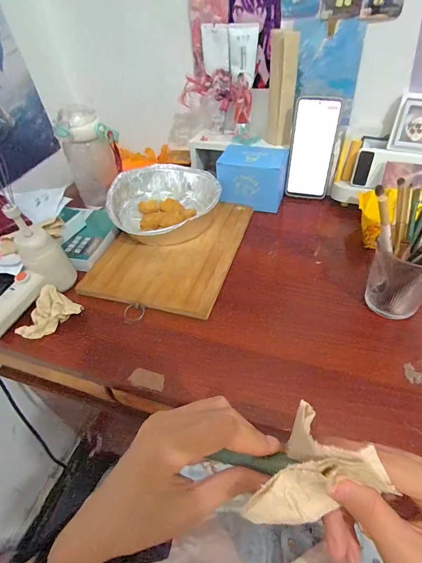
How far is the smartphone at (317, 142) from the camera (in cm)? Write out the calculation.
Edges: (321, 98), (307, 198)
True span parallel to the image plane ≈ 18.9 cm
Apparent span = √((321 − 307)² + (198 − 98)²) = 101 px
Focal length ≈ 320 px
Depth = focal length × true span ÷ apparent span = 320 × 18.9 ÷ 101 = 59.9 cm
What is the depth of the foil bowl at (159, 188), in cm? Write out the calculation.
Edges: (105, 201), (220, 200)
True span parallel to the image plane ≈ 20.5 cm
Apparent span = √((220 − 105)² + (201 − 200)²) = 115 px
Depth = focal length × true span ÷ apparent span = 320 × 20.5 ÷ 115 = 57.0 cm
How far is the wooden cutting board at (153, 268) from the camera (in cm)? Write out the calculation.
Edges: (76, 292), (252, 212)
True span parallel to the image plane ≈ 32.0 cm
Apparent span = √((252 − 76)² + (292 − 212)²) = 193 px
Depth = focal length × true span ÷ apparent span = 320 × 32.0 ÷ 193 = 53.1 cm
